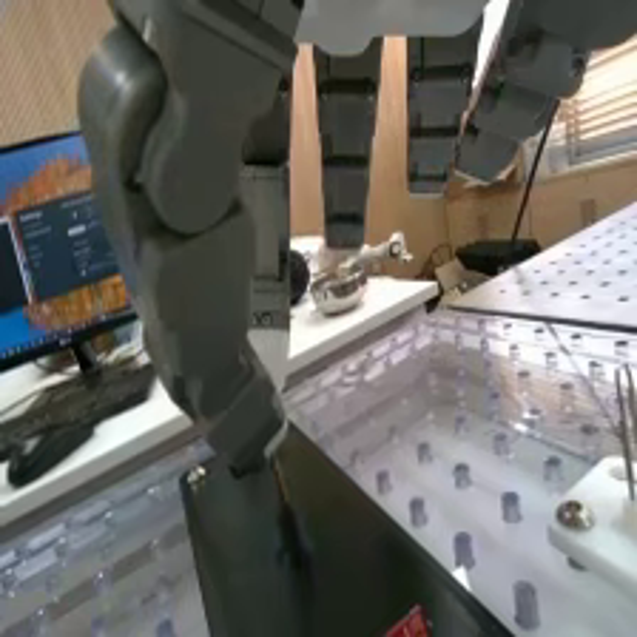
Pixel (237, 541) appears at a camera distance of 16 cm.
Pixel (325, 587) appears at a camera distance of 13 cm.
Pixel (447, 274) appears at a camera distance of 259 cm.
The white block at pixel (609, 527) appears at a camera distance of 12 cm.
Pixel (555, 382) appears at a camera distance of 21 cm.
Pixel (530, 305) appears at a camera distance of 31 cm.
